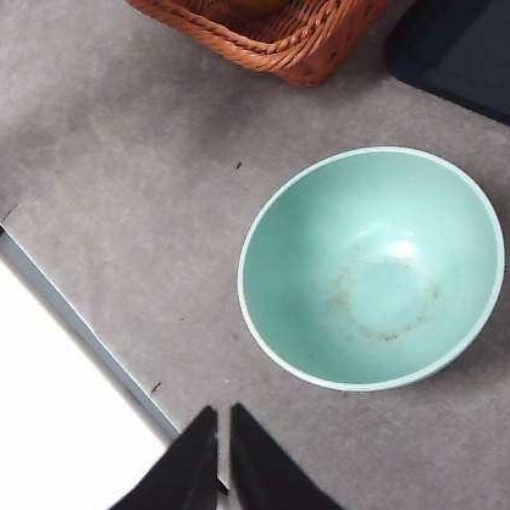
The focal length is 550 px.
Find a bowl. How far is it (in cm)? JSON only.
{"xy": [372, 262], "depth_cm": 30.9}
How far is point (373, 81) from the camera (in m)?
0.35
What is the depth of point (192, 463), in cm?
9.4
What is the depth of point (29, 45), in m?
0.54
